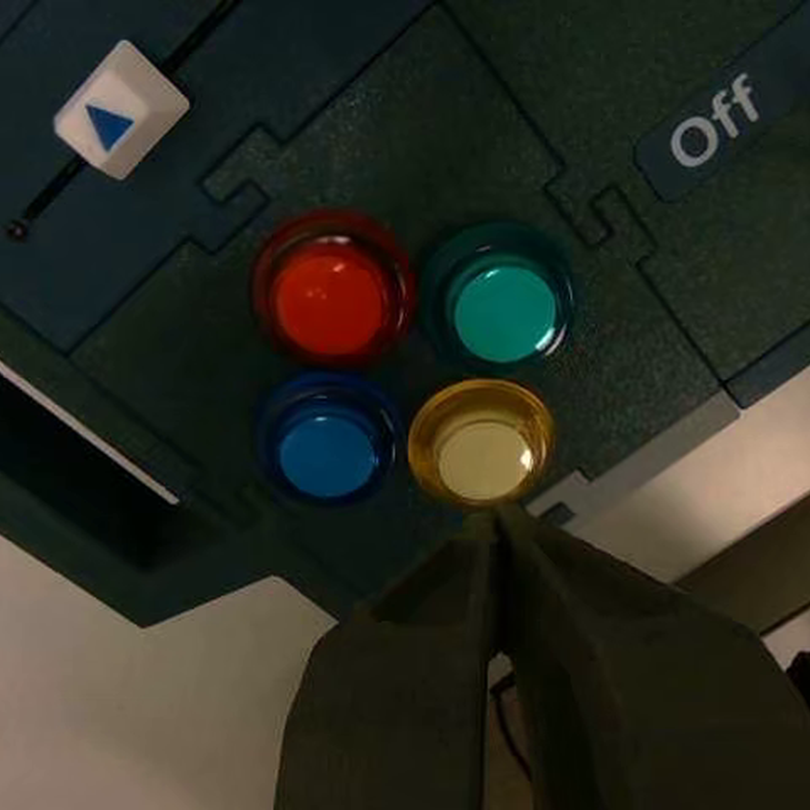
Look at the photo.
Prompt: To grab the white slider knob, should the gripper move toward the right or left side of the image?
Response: left

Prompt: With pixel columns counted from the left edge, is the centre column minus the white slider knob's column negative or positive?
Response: positive

